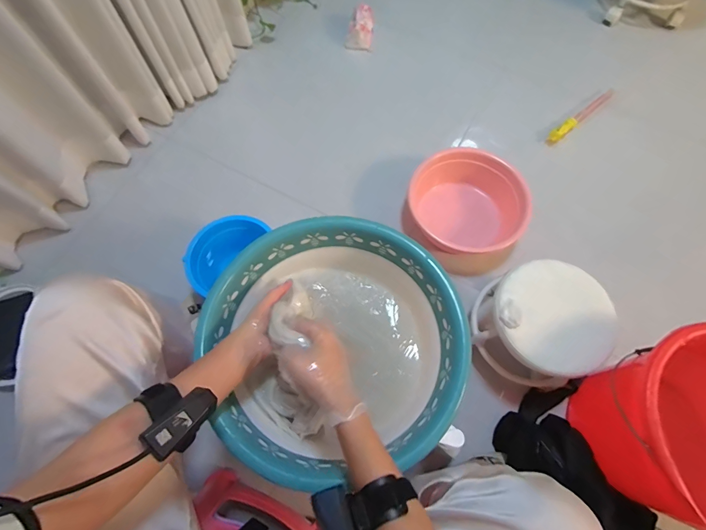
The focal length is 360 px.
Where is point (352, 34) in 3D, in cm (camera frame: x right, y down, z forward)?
(-0.3, -80.8, 127.5)

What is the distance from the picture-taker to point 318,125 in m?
1.20

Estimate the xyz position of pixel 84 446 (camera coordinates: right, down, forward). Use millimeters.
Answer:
(-251, 170, 340)

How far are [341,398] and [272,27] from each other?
134.3 cm

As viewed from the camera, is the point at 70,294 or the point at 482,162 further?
the point at 482,162

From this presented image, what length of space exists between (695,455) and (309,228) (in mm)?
940

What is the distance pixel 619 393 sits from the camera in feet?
2.10

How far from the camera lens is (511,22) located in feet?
5.21

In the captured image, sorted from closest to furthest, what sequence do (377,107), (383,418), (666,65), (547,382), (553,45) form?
(383,418), (547,382), (377,107), (666,65), (553,45)

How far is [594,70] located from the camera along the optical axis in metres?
1.51

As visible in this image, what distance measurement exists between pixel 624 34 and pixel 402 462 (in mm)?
1791

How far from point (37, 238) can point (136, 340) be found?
808 millimetres

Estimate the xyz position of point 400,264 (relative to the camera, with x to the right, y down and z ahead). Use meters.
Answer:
(0.078, 0.000, 0.588)

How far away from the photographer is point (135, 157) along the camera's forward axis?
1.08 meters

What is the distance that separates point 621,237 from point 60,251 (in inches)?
74.31

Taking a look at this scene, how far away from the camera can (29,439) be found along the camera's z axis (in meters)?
0.38

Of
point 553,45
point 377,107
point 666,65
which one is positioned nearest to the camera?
point 377,107

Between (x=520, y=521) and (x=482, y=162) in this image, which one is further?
(x=482, y=162)

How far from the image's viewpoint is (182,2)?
3.230 feet

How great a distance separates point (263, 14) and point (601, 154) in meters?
1.49

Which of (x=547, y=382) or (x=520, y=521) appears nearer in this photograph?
(x=520, y=521)

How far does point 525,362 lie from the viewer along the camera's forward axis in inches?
26.64

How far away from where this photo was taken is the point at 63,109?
0.95 metres
